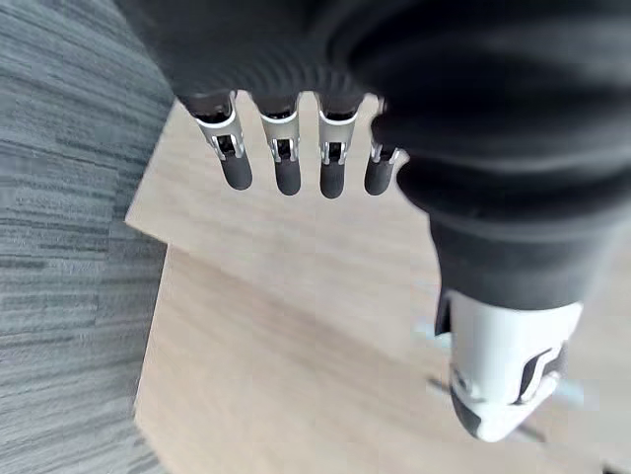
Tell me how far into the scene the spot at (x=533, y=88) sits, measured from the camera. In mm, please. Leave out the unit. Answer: 46
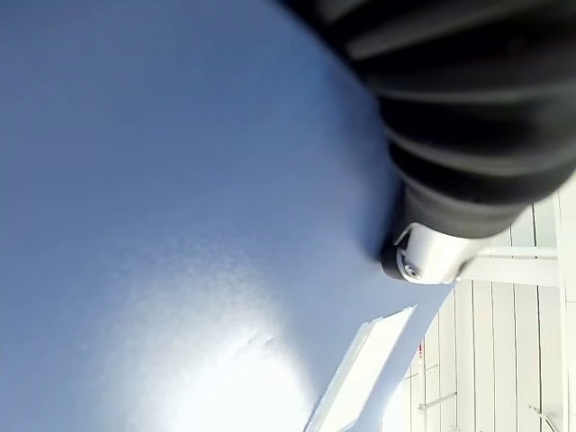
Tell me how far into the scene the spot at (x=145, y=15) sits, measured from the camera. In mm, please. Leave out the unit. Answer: 31
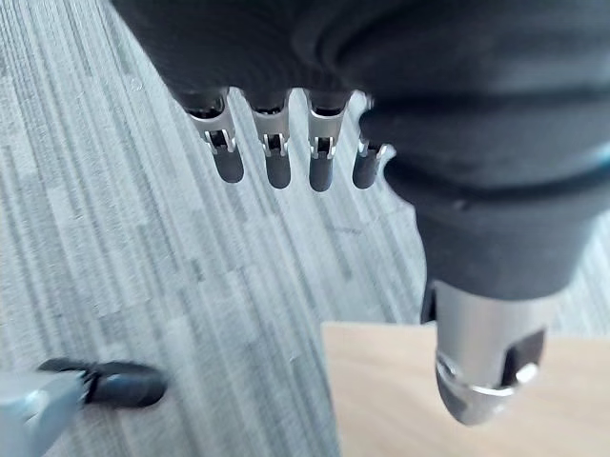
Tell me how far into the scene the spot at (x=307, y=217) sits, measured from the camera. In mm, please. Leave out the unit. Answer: 724
